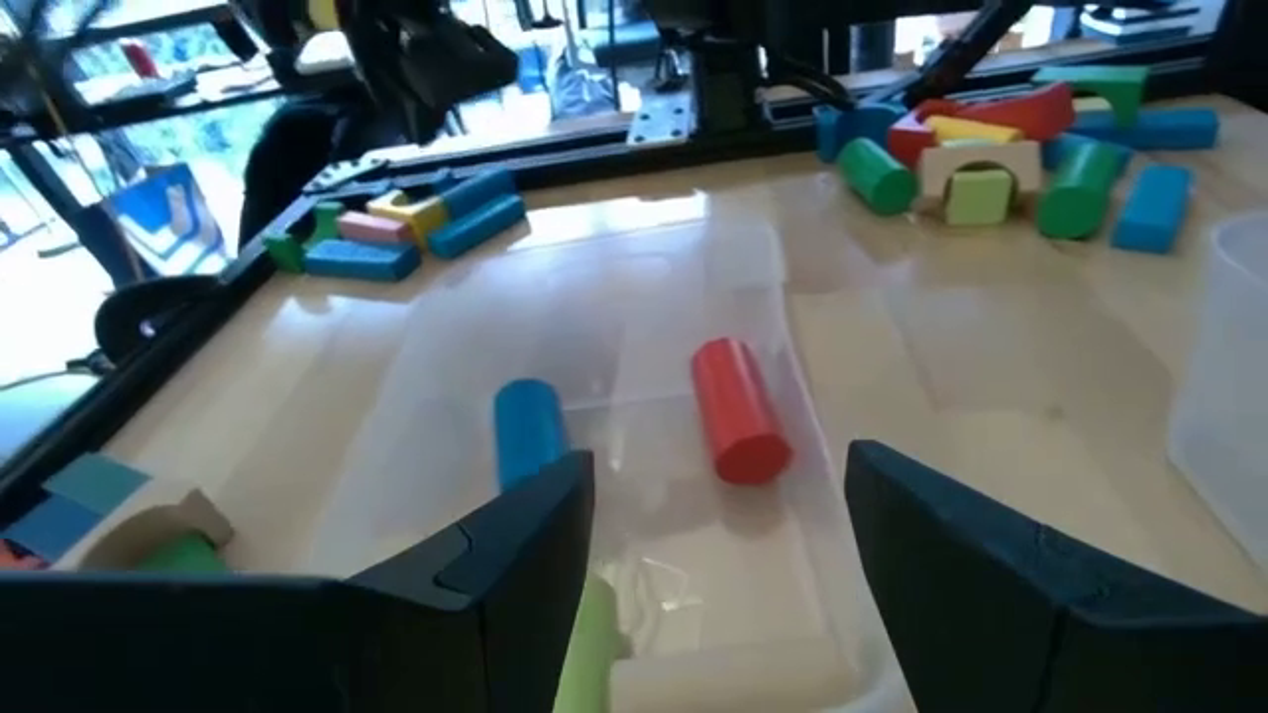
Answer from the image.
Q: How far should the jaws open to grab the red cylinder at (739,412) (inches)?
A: 1.1 in, roughly.
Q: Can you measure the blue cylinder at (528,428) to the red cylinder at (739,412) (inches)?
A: Roughly 3.3 in in a straight line.
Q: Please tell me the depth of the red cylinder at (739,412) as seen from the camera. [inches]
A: About 9.5 in.
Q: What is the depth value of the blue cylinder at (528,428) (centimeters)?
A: It's roughly 25.5 cm from the lens.
